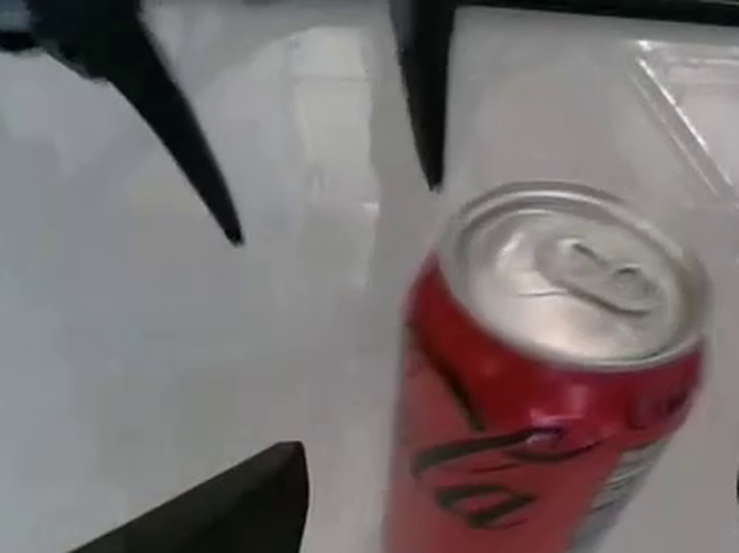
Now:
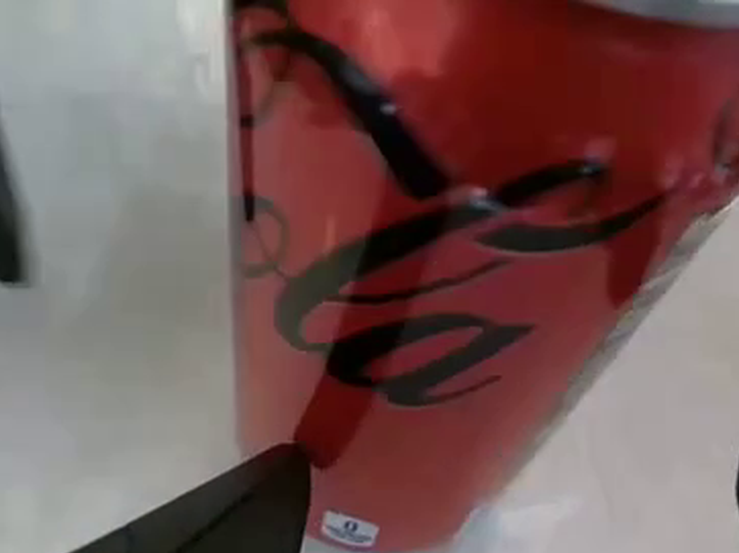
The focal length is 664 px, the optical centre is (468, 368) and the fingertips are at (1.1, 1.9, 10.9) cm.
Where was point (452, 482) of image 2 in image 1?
out of view
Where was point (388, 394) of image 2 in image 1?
[466, 520]
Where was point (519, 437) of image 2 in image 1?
out of view
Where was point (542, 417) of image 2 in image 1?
[561, 546]
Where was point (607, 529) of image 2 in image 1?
out of view
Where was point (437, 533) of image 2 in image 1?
out of view
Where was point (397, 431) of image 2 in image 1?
[472, 543]
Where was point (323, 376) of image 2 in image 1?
[432, 503]
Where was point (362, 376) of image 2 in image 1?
[451, 508]
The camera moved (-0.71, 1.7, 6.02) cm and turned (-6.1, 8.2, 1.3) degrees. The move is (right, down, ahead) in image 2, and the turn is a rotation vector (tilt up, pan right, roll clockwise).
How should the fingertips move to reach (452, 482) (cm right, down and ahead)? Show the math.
Same point in image 1: out of view, so can't triangulate
Depth ~ 11.3 cm
Right of the camera = (x - centre x) * depth / focal length = (452 - 468) * 11.3 / 664 = -0.3 cm
Down from the camera = (y - centre y) * depth / focal length = (482 - 368) * 11.3 / 664 = 1.9 cm
From the fingertips = (right, down, depth) - fingertips = (-0.3, 1.9, 11.3) - (1.1, 1.9, 10.9) = (-1.4, 0.0, 0.4) cm
Is that point where the fingertips would close? yes
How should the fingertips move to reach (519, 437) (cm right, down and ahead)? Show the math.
Same point in image 1: out of view, so can't triangulate
Depth ~ 10.6 cm
Right of the camera = (x - centre x) * depth / focal length = (519 - 468) * 10.6 / 664 = 0.8 cm
Down from the camera = (y - centre y) * depth / focal length = (437 - 368) * 10.6 / 664 = 1.1 cm
From the fingertips = (right, down, depth) - fingertips = (0.8, 1.1, 10.6) - (1.1, 1.9, 10.9) = (-0.3, -0.8, -0.3) cm
Is that point where the fingertips would close? yes
